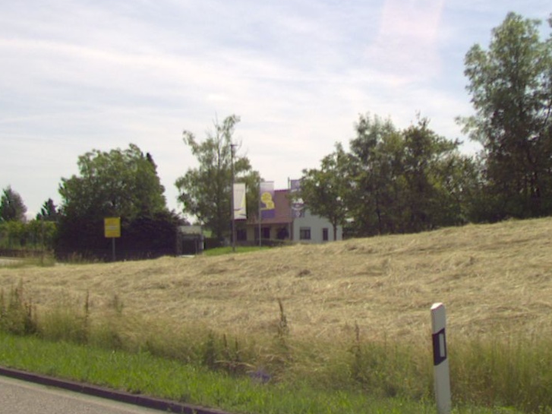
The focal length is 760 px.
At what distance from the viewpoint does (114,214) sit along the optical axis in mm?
73154

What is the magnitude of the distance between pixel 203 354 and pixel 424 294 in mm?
4367

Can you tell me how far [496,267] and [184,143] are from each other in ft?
222

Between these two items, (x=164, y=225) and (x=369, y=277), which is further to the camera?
(x=164, y=225)

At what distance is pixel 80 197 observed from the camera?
78.2m

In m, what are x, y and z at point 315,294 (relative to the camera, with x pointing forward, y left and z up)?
(14.46, -0.76, -1.63)

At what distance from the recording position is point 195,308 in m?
14.3

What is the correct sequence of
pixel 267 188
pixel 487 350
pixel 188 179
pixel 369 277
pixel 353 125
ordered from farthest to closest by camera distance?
1. pixel 188 179
2. pixel 267 188
3. pixel 353 125
4. pixel 369 277
5. pixel 487 350

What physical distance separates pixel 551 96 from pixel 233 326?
2406 centimetres

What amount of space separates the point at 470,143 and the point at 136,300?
2464 cm

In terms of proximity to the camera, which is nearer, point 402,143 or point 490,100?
point 490,100

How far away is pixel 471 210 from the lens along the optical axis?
109ft

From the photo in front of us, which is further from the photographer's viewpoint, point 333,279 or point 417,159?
point 417,159

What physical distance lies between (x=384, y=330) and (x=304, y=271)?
6086 millimetres

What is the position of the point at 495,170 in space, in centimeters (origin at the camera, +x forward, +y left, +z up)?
(3266, -943, 149)

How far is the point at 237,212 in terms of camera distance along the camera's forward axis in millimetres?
65760

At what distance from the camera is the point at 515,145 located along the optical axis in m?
32.5

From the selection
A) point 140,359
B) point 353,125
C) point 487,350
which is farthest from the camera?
point 353,125

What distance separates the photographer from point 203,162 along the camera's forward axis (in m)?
77.4

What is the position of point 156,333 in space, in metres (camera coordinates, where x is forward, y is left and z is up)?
(11.26, 1.80, -1.84)

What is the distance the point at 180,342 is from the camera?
36.2ft

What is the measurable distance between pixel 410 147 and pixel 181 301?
22862 millimetres

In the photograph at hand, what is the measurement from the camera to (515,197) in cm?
3206
